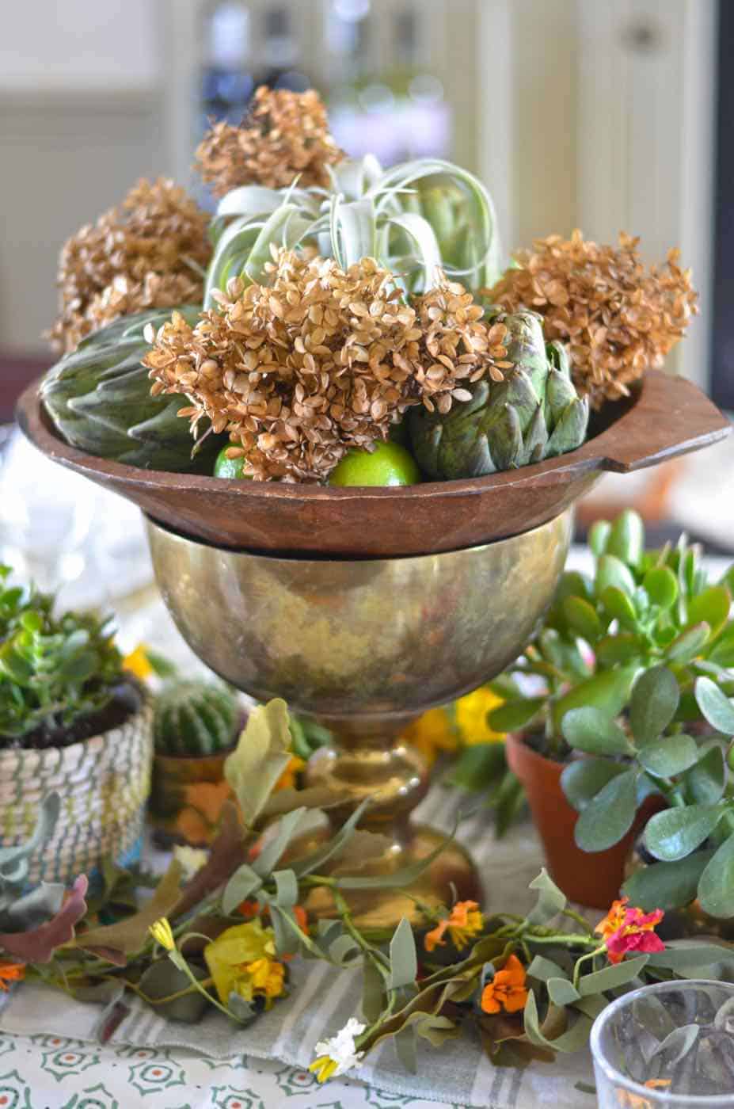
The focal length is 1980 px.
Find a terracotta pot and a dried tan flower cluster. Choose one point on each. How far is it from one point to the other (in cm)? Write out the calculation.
Terracotta pot: pixel (560, 826), depth ≈ 117.0 cm
Dried tan flower cluster: pixel (321, 360), depth ≈ 98.2 cm
Difference in the image plane ≈ 29.0 cm
Depth difference = 117.0 - 98.2 = 18.8 cm
Straight-line distance = sqrt(difference in the image plane^2 + depth difference^2) = sqrt(29.0^2 + 18.8^2) = 34.6 cm
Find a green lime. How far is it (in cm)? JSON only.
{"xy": [376, 467], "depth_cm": 102.4}
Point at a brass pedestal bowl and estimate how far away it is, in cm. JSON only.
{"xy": [367, 661], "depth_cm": 105.7}
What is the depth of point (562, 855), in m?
1.176
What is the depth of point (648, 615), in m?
1.164
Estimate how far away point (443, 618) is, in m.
1.050
